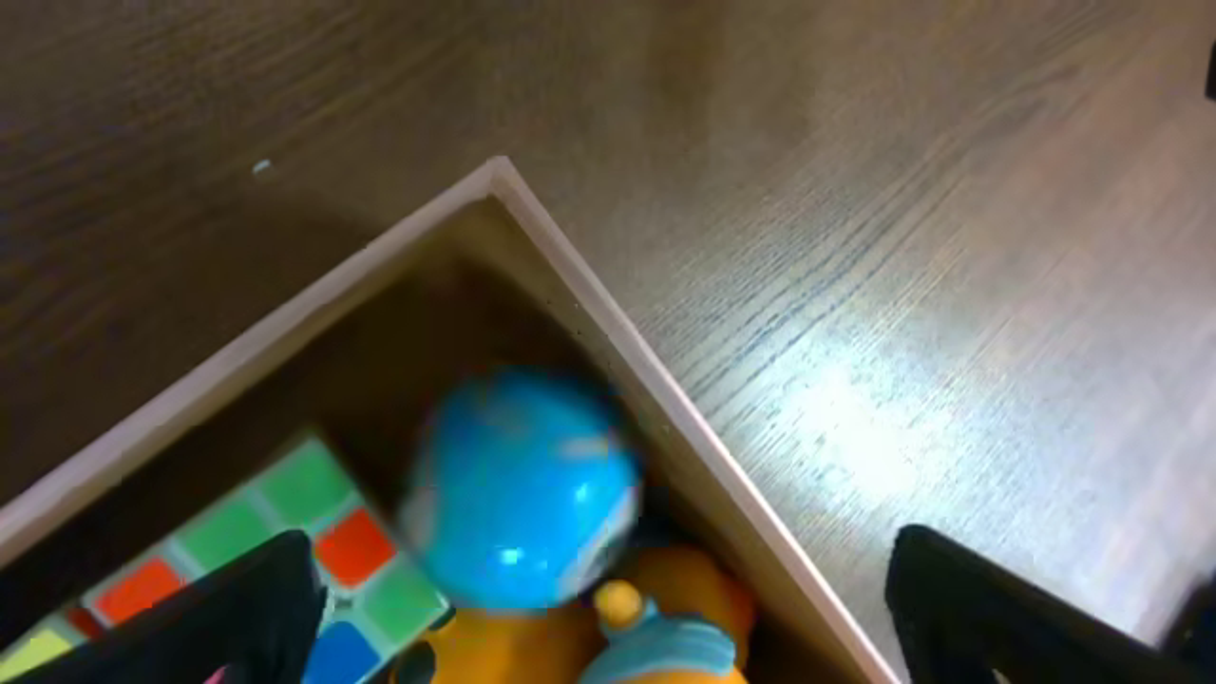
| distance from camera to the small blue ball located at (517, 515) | 15.8 centimeters |
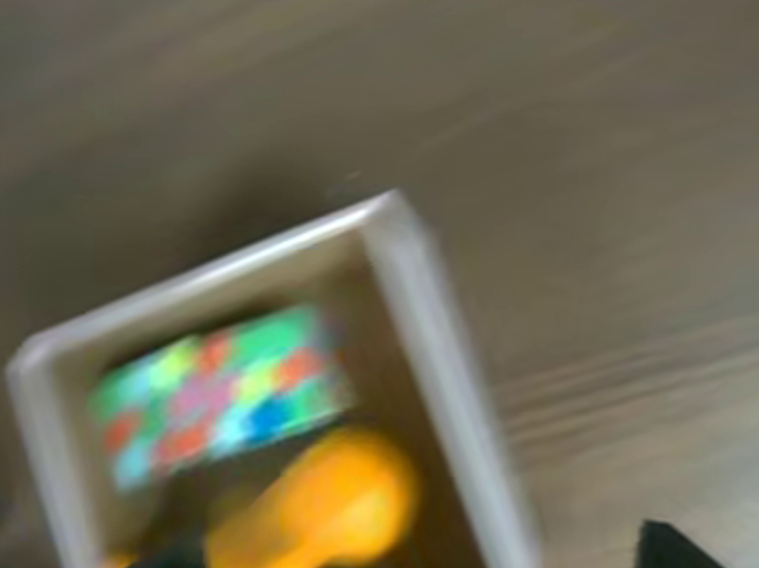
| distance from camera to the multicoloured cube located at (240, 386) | 33.2 centimeters |
